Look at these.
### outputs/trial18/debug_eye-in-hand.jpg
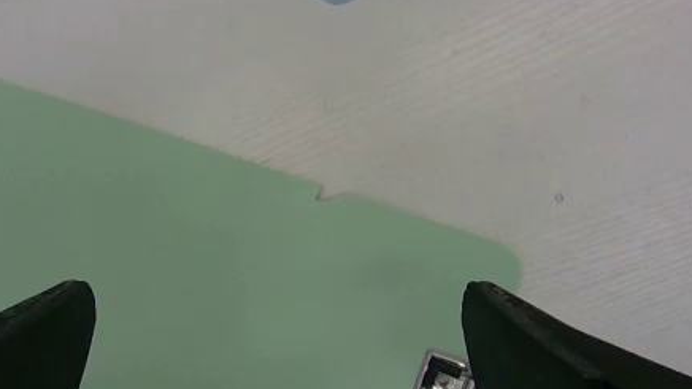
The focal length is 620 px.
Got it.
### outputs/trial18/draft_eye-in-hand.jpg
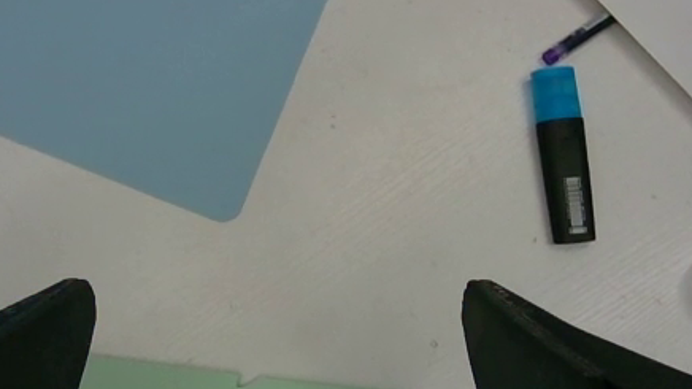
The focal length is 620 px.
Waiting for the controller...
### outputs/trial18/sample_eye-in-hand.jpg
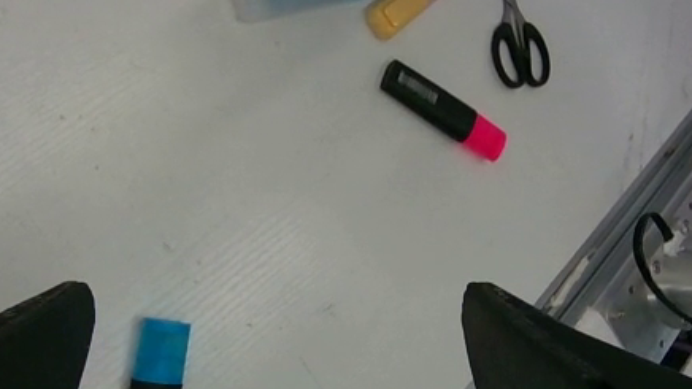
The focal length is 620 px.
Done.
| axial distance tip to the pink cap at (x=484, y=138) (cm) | 24.5 |
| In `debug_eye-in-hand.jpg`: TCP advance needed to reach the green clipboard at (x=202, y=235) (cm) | 12.2 |
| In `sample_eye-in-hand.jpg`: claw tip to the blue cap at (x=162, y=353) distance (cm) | 19.1 |
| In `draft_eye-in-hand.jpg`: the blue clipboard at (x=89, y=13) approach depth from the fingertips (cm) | 27.9 |
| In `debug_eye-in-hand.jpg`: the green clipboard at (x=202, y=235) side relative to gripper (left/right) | left |
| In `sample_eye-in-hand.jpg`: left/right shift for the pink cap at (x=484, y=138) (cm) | 13.8 right |
